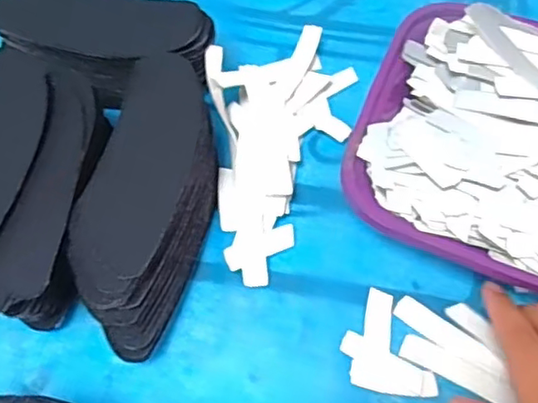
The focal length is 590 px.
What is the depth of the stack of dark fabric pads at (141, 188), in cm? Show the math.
Endpoints: (197, 74), (94, 318)
Real size: about 15.4 cm
Size in the image = sqrt((197 - 94)^2 + (318 - 74)^2) = 265 px
Depth = focal length * real size / size in the image = 590 * 15.4 / 265 = 34.3 cm
